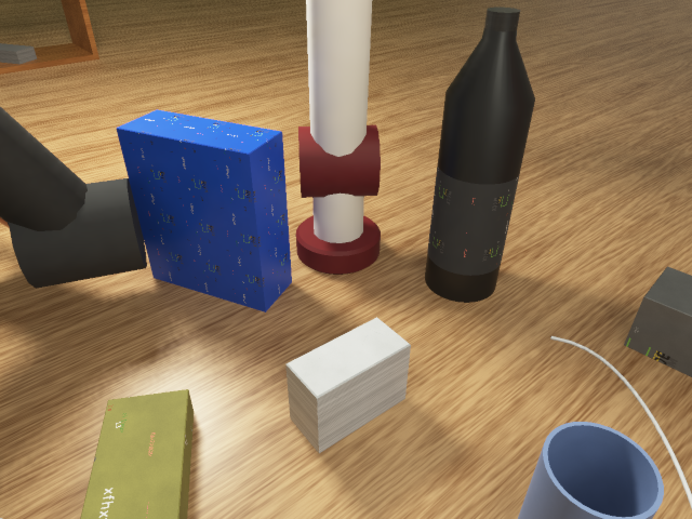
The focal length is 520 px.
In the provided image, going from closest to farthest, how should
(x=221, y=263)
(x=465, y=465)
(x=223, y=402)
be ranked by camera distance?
1. (x=465, y=465)
2. (x=223, y=402)
3. (x=221, y=263)

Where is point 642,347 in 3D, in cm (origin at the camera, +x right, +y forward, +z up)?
(31.1, 55.0, -9.2)

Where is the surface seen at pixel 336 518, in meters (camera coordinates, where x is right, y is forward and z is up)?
(-0.007, 0.405, -0.200)

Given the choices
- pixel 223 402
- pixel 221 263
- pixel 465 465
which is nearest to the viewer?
pixel 465 465

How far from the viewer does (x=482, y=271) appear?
0.600 meters

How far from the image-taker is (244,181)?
515mm

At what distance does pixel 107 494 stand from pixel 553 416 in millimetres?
382

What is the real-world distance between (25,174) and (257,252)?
22.5 cm

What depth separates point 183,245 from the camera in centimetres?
60.3

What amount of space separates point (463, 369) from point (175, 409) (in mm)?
279

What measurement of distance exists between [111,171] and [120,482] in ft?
2.157

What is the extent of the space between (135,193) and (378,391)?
350mm

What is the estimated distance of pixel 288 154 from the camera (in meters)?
0.983

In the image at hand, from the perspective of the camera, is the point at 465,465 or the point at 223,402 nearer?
the point at 465,465

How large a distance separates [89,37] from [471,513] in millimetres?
1610

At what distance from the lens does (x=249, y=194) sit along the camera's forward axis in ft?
1.710

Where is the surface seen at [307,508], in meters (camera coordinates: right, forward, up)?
(-0.030, 0.412, -0.195)

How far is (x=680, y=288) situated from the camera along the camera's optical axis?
538mm

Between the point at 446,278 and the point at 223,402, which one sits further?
the point at 446,278

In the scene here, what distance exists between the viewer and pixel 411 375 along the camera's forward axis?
527mm

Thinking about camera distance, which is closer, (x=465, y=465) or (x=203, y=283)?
(x=465, y=465)

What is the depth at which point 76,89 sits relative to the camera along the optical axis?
4.282 ft

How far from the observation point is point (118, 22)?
2.008 m
